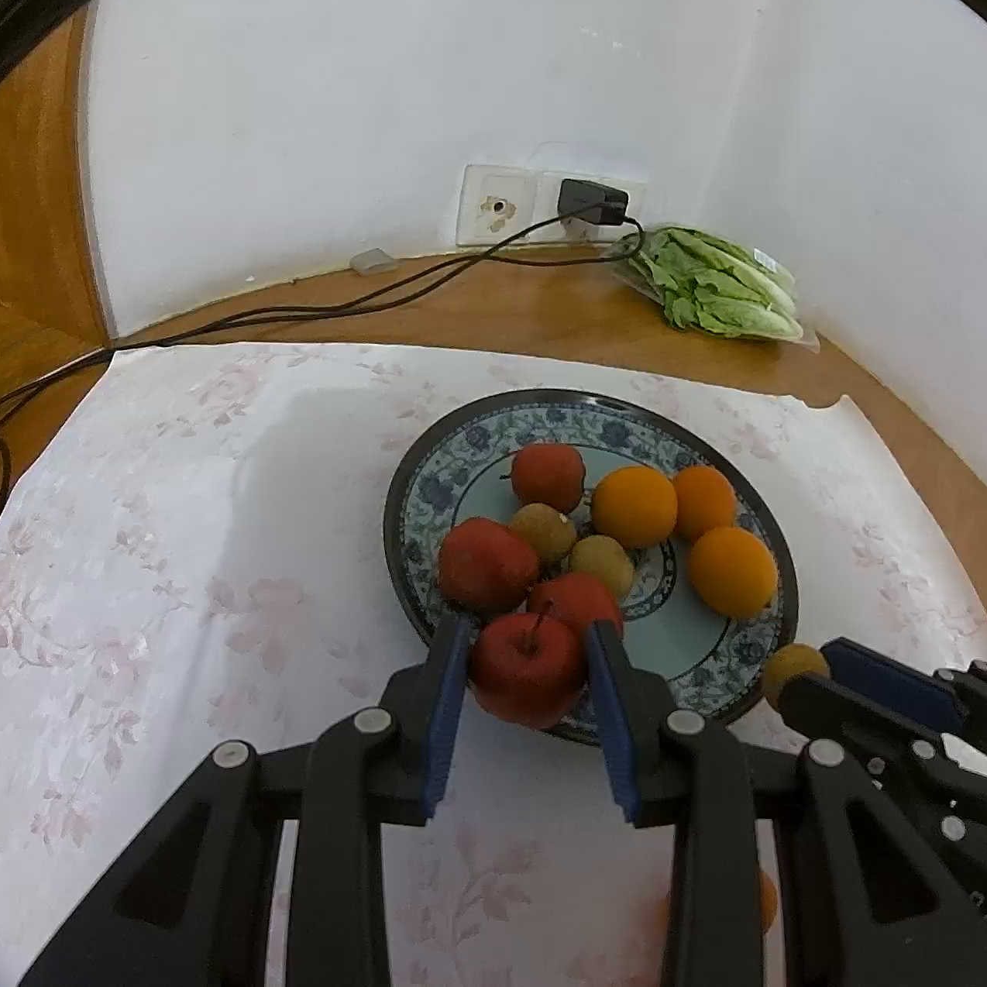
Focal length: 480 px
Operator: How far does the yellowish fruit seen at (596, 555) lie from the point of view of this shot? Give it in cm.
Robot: 16.8 centimetres
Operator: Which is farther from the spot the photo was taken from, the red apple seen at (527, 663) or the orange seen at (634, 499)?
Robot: the orange
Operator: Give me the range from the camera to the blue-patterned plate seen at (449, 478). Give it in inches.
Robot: 7.9 inches
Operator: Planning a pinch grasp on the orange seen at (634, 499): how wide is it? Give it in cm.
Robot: 3.5 centimetres
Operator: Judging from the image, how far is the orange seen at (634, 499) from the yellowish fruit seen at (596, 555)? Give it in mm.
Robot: 30 millimetres
